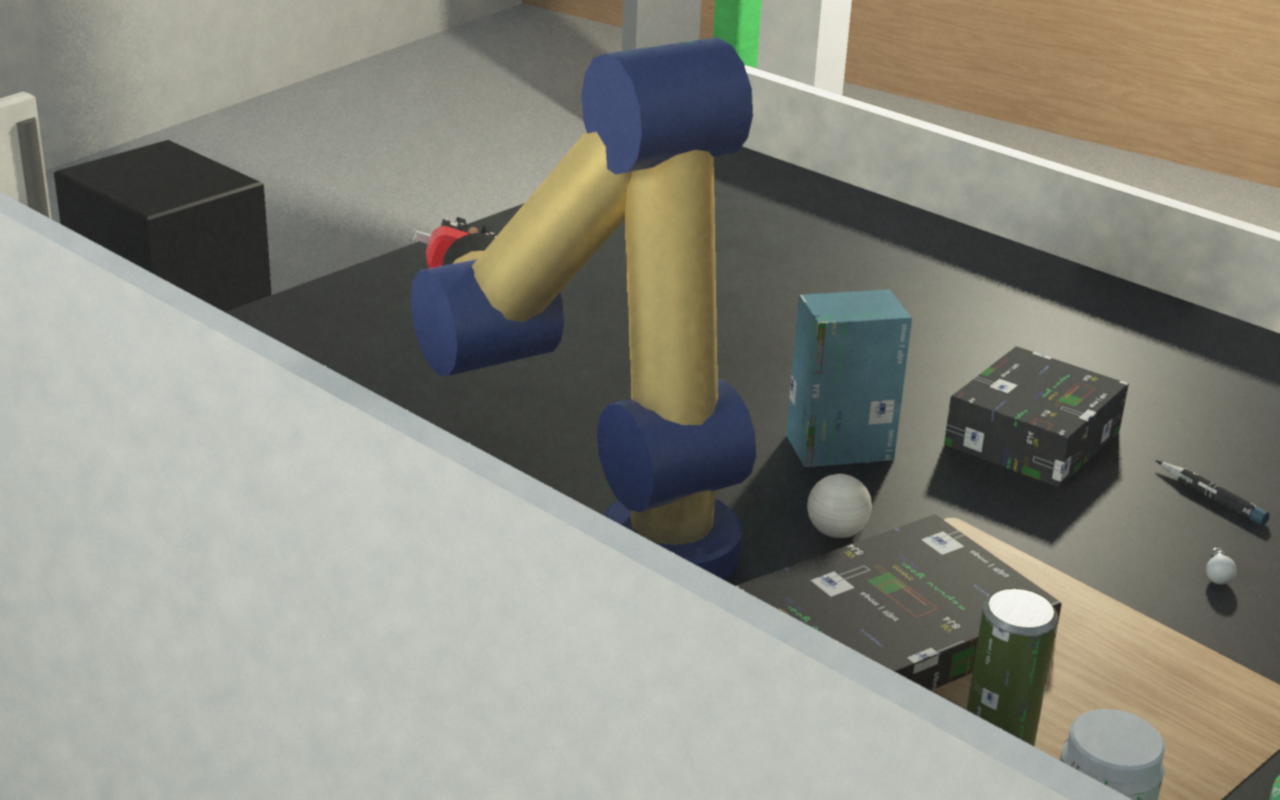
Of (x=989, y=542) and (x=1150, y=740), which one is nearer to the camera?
(x=1150, y=740)

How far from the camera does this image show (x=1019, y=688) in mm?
1257

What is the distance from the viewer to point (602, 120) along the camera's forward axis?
136.5 cm

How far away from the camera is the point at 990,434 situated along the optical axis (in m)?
1.687

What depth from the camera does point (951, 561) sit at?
1482 millimetres

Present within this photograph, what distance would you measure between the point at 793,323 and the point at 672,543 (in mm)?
522

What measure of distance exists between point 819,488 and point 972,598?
18.3 cm

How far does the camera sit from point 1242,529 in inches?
63.42

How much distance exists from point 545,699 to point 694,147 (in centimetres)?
50.4

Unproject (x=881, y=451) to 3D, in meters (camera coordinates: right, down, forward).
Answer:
(0.231, 0.049, 1.687)

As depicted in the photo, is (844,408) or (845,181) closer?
(844,408)

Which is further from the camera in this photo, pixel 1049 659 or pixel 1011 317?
pixel 1011 317

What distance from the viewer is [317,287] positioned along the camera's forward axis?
198.2 cm

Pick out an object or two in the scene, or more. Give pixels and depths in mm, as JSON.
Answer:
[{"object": "marker", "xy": [1218, 494], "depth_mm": 1642}, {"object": "can", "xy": [1013, 662], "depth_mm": 1247}]

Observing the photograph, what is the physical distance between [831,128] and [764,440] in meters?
0.720

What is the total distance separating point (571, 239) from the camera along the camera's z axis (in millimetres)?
1418

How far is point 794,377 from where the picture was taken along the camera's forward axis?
1.688m

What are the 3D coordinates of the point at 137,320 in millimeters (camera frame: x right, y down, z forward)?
(-343, -54, 1204)
